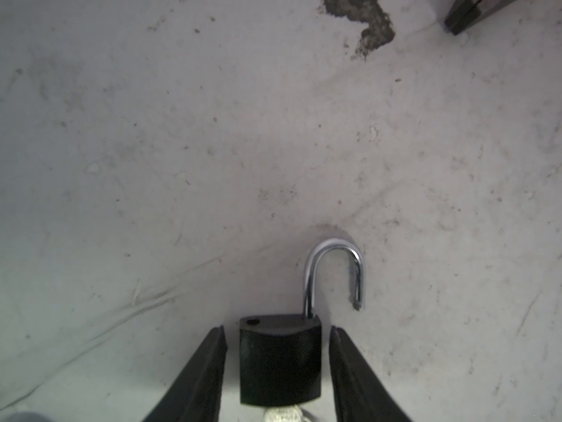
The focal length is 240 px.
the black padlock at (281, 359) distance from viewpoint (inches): 3.4
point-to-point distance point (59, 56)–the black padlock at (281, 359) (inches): 5.3
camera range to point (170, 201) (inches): 3.7
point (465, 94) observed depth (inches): 3.9
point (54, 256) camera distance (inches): 3.7
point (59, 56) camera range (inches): 3.5
